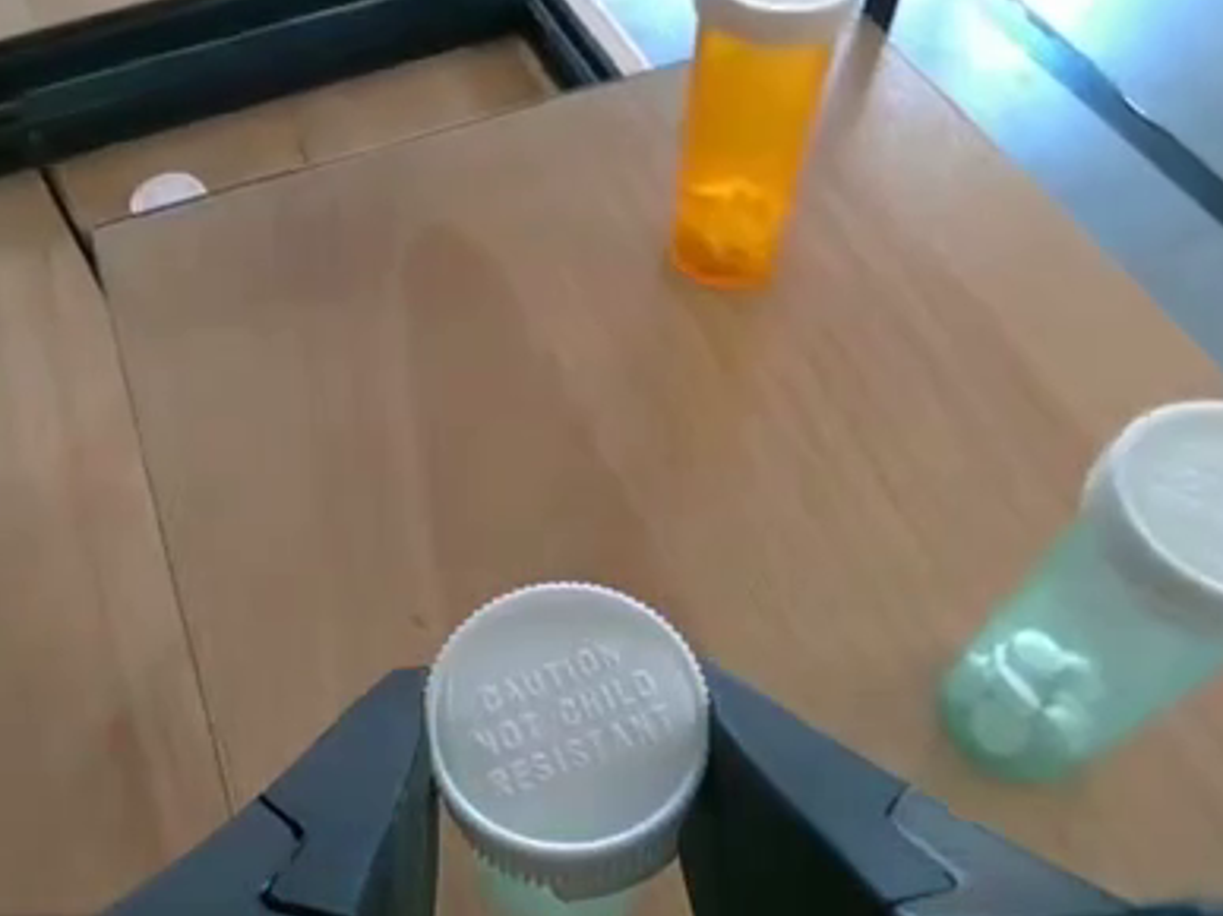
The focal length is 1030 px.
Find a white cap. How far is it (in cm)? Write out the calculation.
Position in the image: (564, 677)
Opposite edges: (567, 585), (567, 898)
Apparent size = 898 - 585 = 313 px
Actual size ≈ 2.8 cm
Distance from the camera = focal length · actual size / apparent size = 1030 · 2.8 / 313 = 9.2 cm
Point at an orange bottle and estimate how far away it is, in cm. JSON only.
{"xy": [741, 77], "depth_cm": 17.1}
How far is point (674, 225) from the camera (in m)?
0.210
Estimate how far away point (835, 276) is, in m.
0.208
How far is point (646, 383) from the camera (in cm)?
19.6
